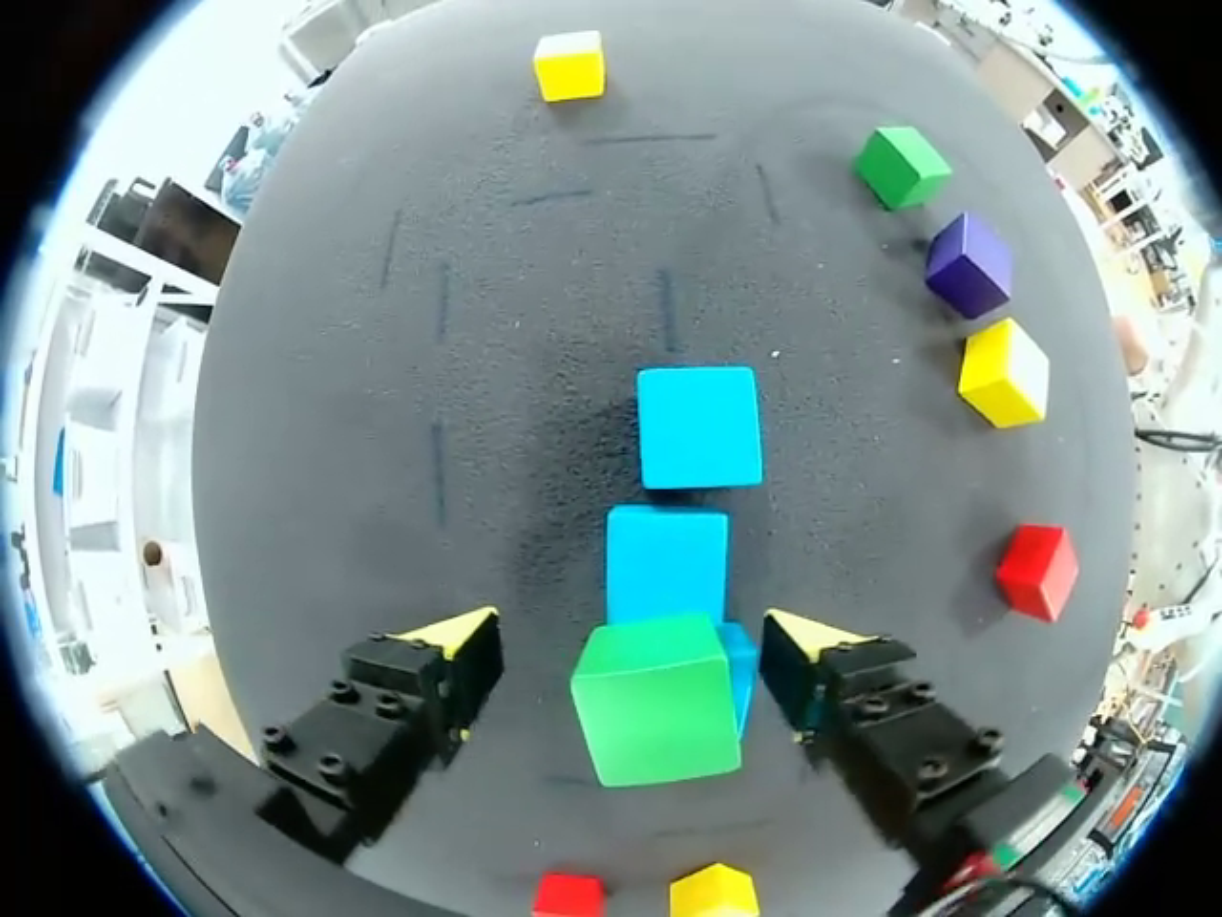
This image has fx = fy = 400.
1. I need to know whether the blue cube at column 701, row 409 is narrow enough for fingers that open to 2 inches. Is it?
Yes.
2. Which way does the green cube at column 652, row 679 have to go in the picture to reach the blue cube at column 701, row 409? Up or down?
Up.
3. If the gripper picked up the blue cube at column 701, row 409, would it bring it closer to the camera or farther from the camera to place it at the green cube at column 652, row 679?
Closer.
